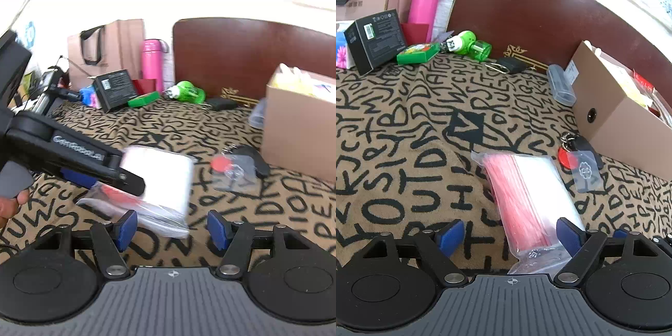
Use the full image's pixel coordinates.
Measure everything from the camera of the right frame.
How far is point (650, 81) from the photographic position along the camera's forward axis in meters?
0.41

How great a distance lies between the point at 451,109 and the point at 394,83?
0.351ft

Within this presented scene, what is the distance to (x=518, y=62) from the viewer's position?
389 mm

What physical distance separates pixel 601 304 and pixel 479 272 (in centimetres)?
11.6

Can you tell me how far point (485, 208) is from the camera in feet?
0.58

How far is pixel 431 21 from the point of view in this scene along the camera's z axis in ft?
1.04

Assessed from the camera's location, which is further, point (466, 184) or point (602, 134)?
point (602, 134)

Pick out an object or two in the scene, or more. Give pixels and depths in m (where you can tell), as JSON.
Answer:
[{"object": "clear case", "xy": [561, 85]}, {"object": "black box", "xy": [374, 39], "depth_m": 0.208}, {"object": "red tag", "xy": [564, 158], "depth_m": 0.253}, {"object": "letter-patterned cloth", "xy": [387, 145], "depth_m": 0.183}, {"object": "open cardboard box", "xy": [632, 129], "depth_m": 0.249}]

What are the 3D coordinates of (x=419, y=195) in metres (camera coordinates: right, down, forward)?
(-0.077, 0.024, 0.164)

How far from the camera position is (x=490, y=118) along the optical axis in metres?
0.26

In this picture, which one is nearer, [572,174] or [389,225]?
[389,225]

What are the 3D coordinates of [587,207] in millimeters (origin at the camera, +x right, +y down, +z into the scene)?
(102, 48, 218)

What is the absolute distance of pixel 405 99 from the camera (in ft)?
0.75

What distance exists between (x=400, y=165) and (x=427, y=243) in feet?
0.41

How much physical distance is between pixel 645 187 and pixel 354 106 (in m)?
0.50

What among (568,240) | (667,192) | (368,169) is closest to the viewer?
(568,240)

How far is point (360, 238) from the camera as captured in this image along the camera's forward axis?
11.9 centimetres

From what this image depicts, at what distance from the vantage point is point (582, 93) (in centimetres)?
32.9
